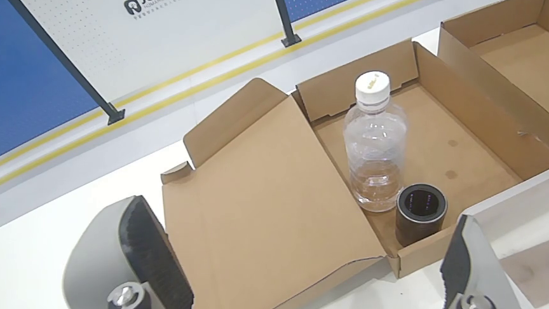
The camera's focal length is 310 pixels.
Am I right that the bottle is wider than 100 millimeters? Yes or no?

No.

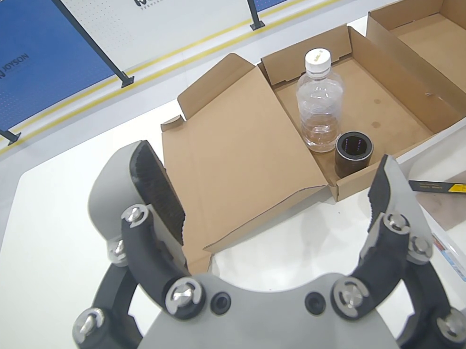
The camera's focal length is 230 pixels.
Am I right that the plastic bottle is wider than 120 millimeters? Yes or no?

No.

